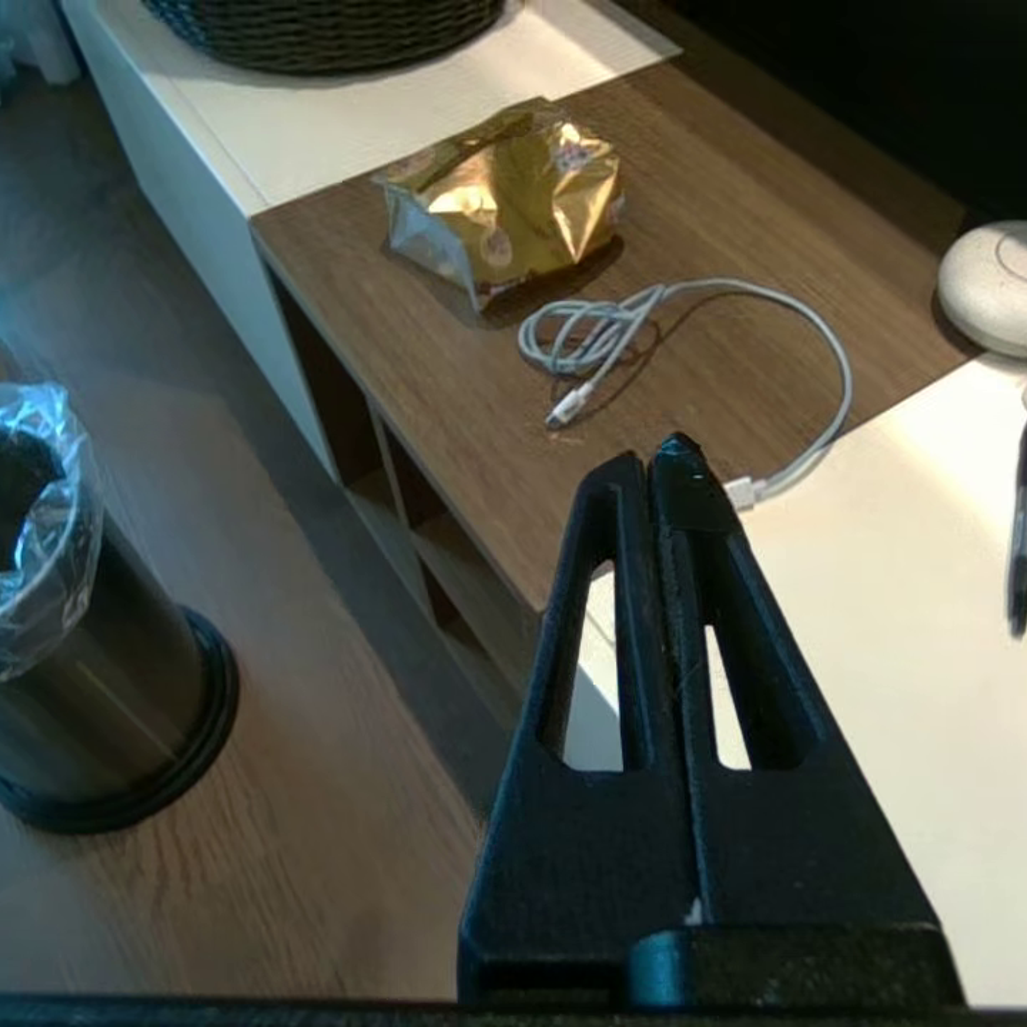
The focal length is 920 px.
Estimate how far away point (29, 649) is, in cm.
58.3
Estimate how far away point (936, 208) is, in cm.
63.3
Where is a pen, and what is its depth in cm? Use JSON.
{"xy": [1023, 551], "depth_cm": 46.0}
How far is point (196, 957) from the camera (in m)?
0.737
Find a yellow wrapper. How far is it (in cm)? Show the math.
Location: (504, 197)
Edge pixels: (403, 254), (612, 150)
Apparent size = sqrt((612 - 403)^2 + (254 - 150)^2) = 233 px
True size ≈ 14.7 cm
Distance = focal length * true size / apparent size = 920 * 14.7 / 233 = 58.0 cm
